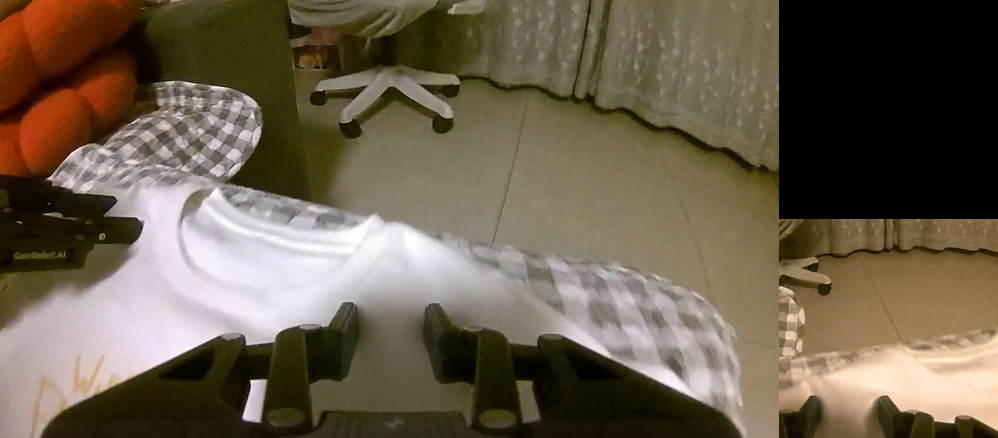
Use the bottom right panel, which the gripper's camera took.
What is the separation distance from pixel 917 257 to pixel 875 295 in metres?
0.613

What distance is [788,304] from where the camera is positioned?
0.320 metres

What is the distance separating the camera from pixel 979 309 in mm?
1078

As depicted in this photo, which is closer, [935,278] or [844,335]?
[844,335]

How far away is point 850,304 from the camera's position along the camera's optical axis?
3.359 feet

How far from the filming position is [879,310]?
100.0 centimetres

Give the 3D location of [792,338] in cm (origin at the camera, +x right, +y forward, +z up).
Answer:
(-13.1, 30.8, -1.3)

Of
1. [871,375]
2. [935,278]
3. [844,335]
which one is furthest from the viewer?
[935,278]

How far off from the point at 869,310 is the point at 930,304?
0.941ft

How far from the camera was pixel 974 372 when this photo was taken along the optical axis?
0.596 ft

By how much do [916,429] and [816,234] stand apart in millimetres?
1502

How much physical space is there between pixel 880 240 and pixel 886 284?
48.4 centimetres

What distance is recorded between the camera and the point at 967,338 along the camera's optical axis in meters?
0.242

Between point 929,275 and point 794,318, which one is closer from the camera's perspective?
point 794,318

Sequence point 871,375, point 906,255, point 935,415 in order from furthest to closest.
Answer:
point 906,255 > point 871,375 > point 935,415

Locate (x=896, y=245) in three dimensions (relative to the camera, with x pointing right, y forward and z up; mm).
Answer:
(70, 1640, 594)

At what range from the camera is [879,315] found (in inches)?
38.20

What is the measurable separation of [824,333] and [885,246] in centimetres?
96.4

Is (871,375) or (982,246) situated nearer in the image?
(871,375)

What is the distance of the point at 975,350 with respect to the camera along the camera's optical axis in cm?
21.3

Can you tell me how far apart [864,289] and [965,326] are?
50.4cm

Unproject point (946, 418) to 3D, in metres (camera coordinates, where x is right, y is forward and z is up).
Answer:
(0.039, 0.144, -0.057)

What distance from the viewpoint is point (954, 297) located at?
1.150 metres
